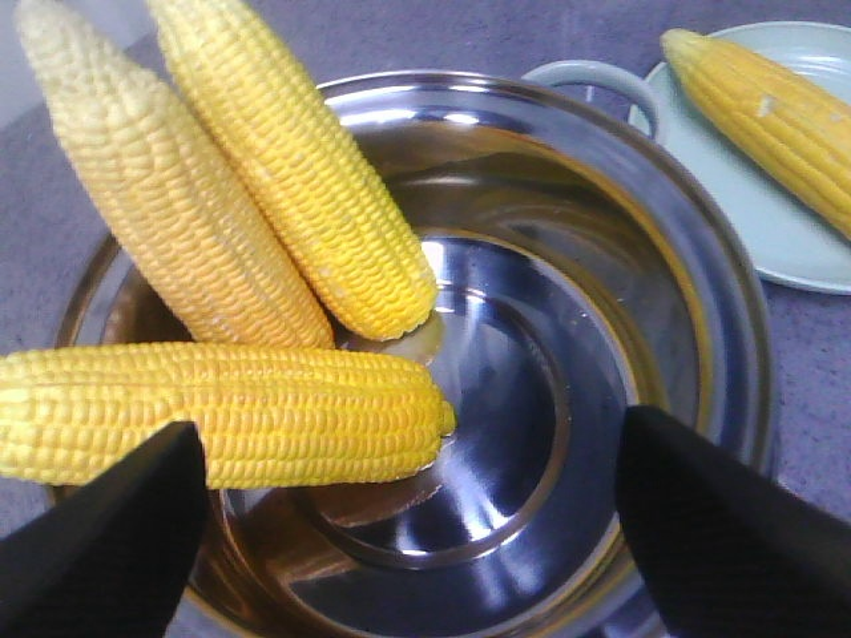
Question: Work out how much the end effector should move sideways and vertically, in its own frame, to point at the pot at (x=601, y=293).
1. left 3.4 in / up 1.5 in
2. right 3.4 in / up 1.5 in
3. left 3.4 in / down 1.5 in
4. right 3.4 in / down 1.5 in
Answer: 4

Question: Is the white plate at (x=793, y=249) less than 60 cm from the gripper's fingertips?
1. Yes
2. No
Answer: 1

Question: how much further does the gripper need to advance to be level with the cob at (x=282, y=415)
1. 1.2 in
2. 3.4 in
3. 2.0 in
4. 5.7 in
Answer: 2

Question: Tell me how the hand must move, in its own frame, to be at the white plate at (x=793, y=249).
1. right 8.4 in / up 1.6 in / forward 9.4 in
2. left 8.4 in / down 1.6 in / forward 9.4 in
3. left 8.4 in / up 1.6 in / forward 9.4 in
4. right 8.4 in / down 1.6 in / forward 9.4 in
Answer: 4

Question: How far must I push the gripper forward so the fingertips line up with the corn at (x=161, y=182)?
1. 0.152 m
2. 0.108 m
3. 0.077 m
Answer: 2

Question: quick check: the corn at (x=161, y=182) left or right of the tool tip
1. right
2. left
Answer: 2

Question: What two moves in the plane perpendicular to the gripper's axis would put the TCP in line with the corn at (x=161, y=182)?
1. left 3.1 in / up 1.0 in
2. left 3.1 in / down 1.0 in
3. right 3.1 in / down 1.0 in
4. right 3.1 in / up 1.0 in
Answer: 1

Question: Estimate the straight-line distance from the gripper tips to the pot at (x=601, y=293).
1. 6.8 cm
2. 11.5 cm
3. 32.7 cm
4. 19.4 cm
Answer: 4

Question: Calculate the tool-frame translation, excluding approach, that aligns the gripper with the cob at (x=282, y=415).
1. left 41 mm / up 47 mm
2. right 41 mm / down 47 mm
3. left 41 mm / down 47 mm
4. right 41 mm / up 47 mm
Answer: 3

